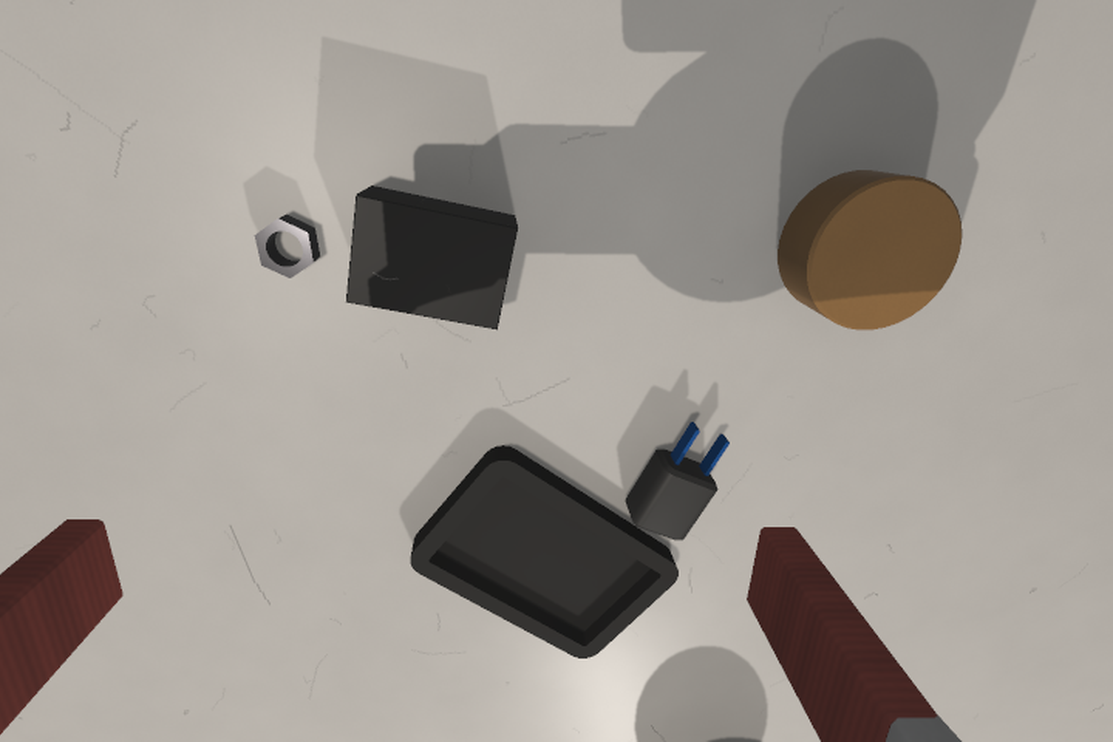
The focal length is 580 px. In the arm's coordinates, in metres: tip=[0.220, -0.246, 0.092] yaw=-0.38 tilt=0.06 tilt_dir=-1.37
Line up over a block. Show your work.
Block: pixel (430, 257)
Spot straight below the gripper: (467, 310)
Error right in the image ≈ -0.009 m
Error up in the image ≈ 0.023 m
Image right, in the arm's axes = (cos(yaw), sin(yaw)) = (cos(-0.38), sin(-0.38)) = (0.929, -0.371)
Image up, in the arm's axes = (-sin(yaw), cos(yaw)) = (0.371, 0.929)
Move = error right × image right + error up × image up = -0.009 × (0.929, -0.371) + 0.023 × (0.371, 0.929) = (0.000, 0.025) m
Target = tip + move = (0.220, -0.246) + (0.000, 0.025) = (0.220, -0.221) m
Length of the move = √(0.000² + 0.025²) = 0.025 m
Lined up to begin with (within 0.02 m)? 0.025 ≥ 0.02, so no
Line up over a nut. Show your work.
Nut: pixel (272, 252)
Spot straight below the gripper: (467, 310)
Error right in the image ≈ -0.061 m
Error up in the image ≈ 0.020 m
Image right, in the arm's axes = (cos(yaw), sin(yaw)) = (cos(-0.38), sin(-0.38)) = (0.929, -0.371)
Image up, in the arm's axes = (-sin(yaw), cos(yaw)) = (0.371, 0.929)
Move = error right × image right + error up × image up = -0.061 × (0.929, -0.371) + 0.020 × (0.371, 0.929) = (-0.049, 0.041) m
Target = tip + move = (0.220, -0.246) + (-0.049, 0.041) = (0.171, -0.205) m
Length of the move = √((-0.049)² + 0.041²) = 0.064 m
Lined up to begin with (within 0.02 m)? 0.064 ≥ 0.02, so no
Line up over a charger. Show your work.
Charger: pixel (674, 487)
Spot straight below the gripper: (467, 310)
Error right in the image ≈ 0.074 m
Error up in the image ≈ -0.060 m
Image right, in the arm's axes = (cos(yaw), sin(yaw)) = (cos(-0.38), sin(-0.38)) = (0.929, -0.371)
Image up, in the arm's axes = (-sin(yaw), cos(yaw)) = (0.371, 0.929)
Move = error right × image right + error up × image up = 0.074 × (0.929, -0.371) + (-0.060) × (0.371, 0.929) = (0.046, -0.083) m
Target = tip + move = (0.220, -0.246) + (0.046, -0.083) = (0.266, -0.329) m
Length of the move = √(0.046² + (-0.083)²) = 0.095 m
Lined up to begin with (within 0.02 m)? 0.095 ≥ 0.02, so no
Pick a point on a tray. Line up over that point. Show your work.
Tray: pixel (541, 554)
Spot straight below the gripper: (467, 310)
Error right in the image ≈ 0.030 m
Error up in the image ≈ -0.102 m
Image right, in the arm's axes = (cos(yaw), sin(yaw)) = (cos(-0.38), sin(-0.38)) = (0.929, -0.371)
Image up, in the arm's axes = (-sin(yaw), cos(yaw)) = (0.371, 0.929)
Move = error right × image right + error up × image up = 0.030 × (0.929, -0.371) + (-0.102) × (0.371, 0.929) = (-0.010, -0.106) m
Target = tip + move = (0.220, -0.246) + (-0.010, -0.106) = (0.210, -0.352) m
Length of the move = √((-0.010)² + (-0.106)²) = 0.106 m
Lined up to begin with (within 0.02 m)? 0.106 ≥ 0.02, so no
